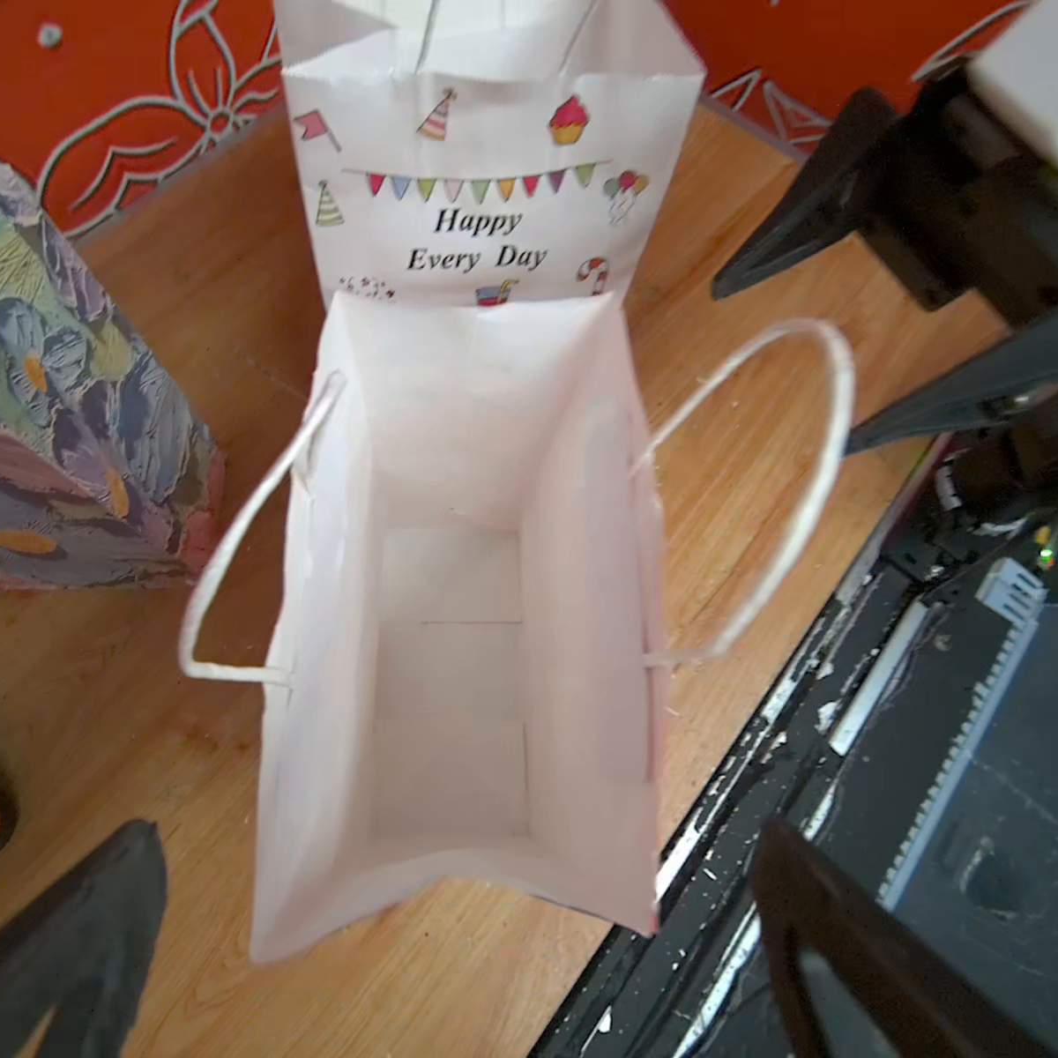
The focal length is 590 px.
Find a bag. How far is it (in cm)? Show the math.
Location: (488, 148)
Opposite edges: (295, 152), (678, 152)
Apparent size = 678 - 295 = 383 px
Real size ~ 20.4 cm
Depth = focal length * real size / apparent size = 590 * 20.4 / 383 = 31.4 cm
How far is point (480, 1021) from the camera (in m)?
0.368
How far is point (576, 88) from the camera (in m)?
0.290
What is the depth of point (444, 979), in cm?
37.6
